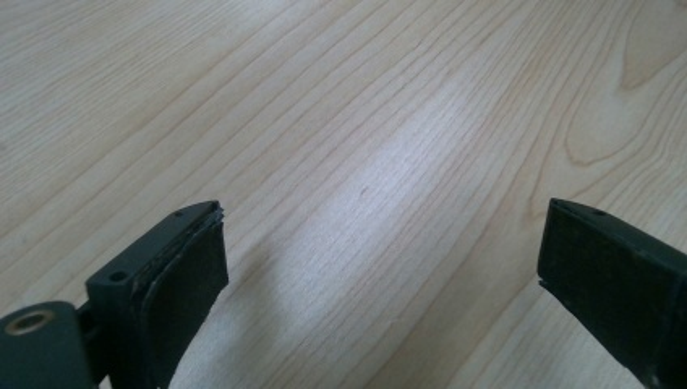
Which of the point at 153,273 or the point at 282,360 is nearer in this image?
the point at 153,273

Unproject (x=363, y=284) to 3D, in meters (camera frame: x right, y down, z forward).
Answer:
(0.007, 0.029, 0.115)

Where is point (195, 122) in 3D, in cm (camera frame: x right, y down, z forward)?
(-5.8, -2.8, 13.8)

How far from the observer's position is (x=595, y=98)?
137 mm

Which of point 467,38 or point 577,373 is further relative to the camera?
point 467,38

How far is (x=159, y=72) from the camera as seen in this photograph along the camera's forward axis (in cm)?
14.7

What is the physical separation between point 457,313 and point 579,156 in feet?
0.244

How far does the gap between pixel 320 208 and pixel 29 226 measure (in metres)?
0.104

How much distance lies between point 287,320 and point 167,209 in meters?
0.059

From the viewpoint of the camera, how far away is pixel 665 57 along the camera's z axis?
0.143 metres

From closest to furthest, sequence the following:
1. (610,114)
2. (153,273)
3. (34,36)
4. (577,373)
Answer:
(153,273), (577,373), (610,114), (34,36)

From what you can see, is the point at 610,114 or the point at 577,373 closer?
the point at 577,373

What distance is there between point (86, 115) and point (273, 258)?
3.87 inches

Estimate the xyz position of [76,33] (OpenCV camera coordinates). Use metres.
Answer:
(-0.119, -0.072, 0.155)

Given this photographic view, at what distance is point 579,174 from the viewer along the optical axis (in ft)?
0.414

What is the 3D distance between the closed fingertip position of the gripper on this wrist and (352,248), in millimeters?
14

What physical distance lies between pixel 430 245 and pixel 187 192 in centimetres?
8.9

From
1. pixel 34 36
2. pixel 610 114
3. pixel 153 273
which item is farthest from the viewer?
pixel 34 36

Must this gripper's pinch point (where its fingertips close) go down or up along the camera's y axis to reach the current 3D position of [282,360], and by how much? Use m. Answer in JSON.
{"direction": "down", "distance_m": 0.044}

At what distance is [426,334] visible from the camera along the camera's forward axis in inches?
4.31

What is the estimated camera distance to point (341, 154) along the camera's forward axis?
0.431 ft

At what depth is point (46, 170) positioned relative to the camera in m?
0.133

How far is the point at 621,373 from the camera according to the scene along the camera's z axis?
10.4 cm

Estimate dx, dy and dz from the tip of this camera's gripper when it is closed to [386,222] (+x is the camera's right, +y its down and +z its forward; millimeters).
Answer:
(5, 2, 8)

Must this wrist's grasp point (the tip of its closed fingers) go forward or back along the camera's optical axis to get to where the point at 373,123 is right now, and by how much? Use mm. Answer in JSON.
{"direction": "forward", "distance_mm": 22}

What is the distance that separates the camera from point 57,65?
150 millimetres

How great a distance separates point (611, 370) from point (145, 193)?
164 mm
